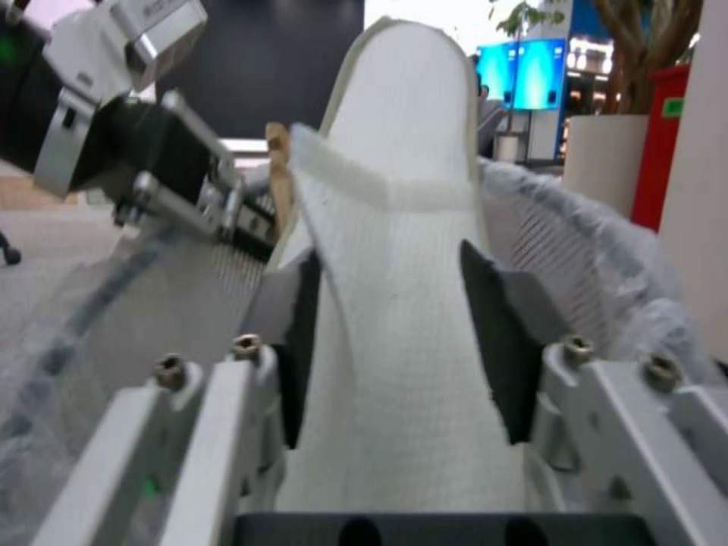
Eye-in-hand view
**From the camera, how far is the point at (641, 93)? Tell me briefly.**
About 121.0 centimeters.

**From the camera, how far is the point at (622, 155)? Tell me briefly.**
About 120.0 centimeters.

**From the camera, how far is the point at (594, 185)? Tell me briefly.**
About 127.0 centimeters.

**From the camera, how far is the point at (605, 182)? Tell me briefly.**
About 125.5 centimeters.

